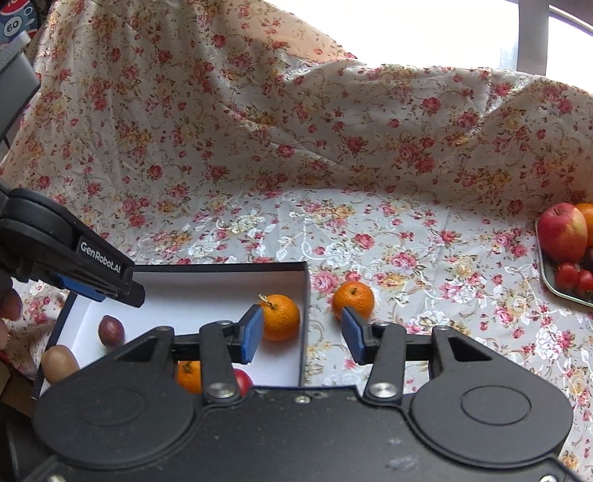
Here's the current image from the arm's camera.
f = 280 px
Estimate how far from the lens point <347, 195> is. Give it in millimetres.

That's 405 mm.

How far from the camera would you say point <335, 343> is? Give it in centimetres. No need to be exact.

Estimated at 25 cm.

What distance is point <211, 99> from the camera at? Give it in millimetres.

I'd estimate 379 mm.

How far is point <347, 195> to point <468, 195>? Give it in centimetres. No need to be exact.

About 18 cm.

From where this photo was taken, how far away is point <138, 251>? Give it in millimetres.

Approximately 383 mm.

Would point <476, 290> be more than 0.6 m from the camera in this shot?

no

